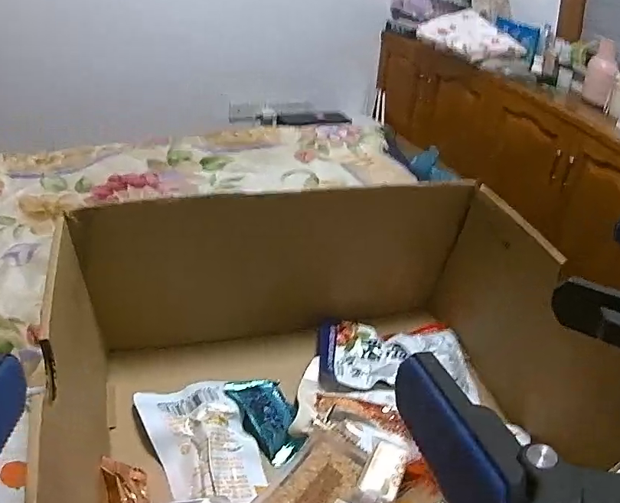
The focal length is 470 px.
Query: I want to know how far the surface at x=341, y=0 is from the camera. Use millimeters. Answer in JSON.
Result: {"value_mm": 1924}
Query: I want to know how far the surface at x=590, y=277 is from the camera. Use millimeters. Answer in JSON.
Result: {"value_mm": 1318}
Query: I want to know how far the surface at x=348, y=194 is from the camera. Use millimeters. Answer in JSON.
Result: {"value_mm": 315}
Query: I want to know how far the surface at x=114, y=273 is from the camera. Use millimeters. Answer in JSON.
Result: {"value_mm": 282}
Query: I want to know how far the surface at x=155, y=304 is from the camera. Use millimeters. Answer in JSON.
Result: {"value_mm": 307}
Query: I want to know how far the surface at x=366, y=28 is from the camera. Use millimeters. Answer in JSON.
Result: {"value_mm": 2056}
